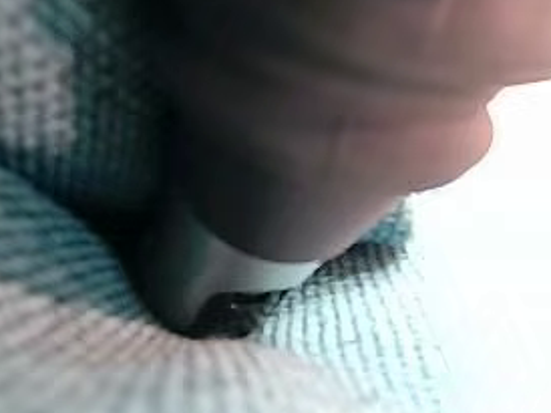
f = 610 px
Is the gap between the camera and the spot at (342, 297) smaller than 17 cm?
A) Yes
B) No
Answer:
A
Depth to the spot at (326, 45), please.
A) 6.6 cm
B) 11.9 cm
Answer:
A
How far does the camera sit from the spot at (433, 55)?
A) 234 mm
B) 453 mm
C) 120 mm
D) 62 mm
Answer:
D
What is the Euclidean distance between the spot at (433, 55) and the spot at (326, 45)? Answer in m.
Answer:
0.011 m
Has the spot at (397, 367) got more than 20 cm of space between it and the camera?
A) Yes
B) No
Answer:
B
